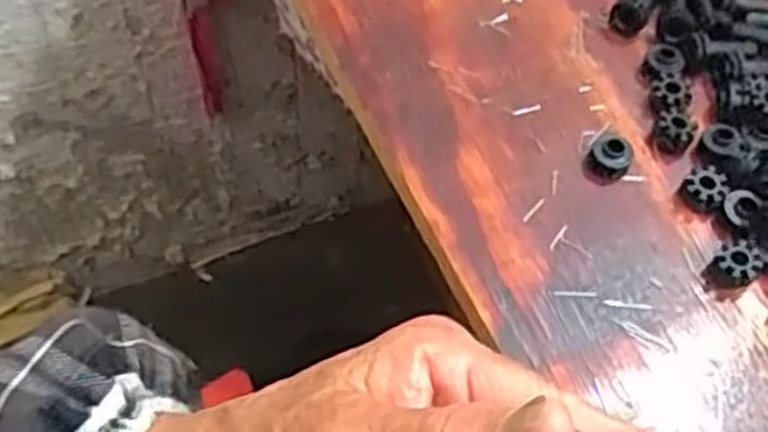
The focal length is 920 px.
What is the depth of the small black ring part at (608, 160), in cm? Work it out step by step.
Edges: (584, 157), (633, 157)
True span ≈ 2.2 cm
Span in the image = 633 − 584 = 49 px
Distance = focal length × true span ÷ span in the image = 920 × 2.2 ÷ 49 = 41.3 cm
